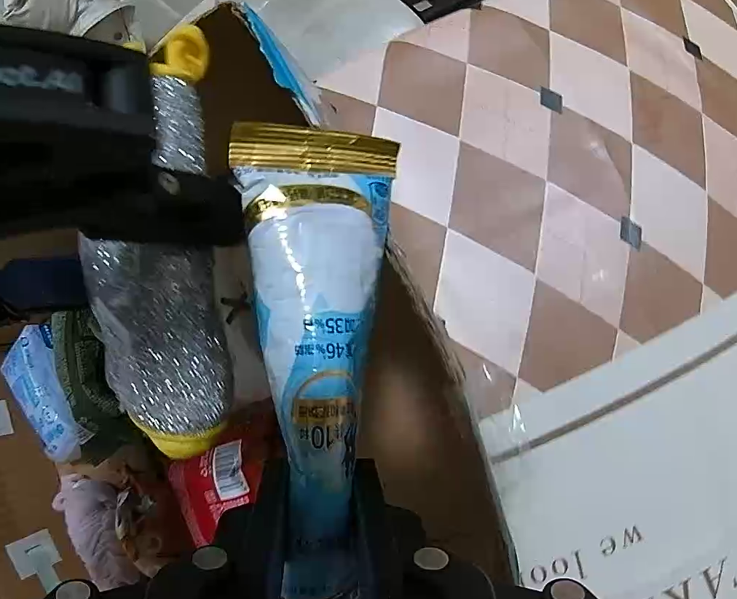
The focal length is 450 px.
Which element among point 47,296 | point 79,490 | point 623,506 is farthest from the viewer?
point 79,490

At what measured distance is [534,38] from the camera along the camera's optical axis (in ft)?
0.700

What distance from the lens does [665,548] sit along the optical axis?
0.176 meters

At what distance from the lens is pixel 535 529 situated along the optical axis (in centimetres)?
19.7

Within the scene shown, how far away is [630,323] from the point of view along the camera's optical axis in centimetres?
19.5

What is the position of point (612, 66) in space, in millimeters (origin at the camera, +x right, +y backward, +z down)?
(139, -202, -134)

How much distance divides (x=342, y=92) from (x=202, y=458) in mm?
215

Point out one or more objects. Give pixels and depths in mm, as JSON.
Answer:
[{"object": "red packet", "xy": [213, 482], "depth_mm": 200}]

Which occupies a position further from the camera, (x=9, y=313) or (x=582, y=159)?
(x=582, y=159)

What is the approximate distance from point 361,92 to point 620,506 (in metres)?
0.261

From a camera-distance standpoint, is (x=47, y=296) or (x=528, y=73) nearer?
(x=47, y=296)

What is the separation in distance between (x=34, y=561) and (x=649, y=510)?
1.323ft

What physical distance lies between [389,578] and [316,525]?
33mm

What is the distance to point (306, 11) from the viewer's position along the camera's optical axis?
589 mm

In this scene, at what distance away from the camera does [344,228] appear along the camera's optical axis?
0.317 ft

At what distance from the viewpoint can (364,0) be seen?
0.560 m

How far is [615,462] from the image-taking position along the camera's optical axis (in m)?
0.191

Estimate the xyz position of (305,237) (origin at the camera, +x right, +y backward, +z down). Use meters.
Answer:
(-0.013, -0.094, -0.013)
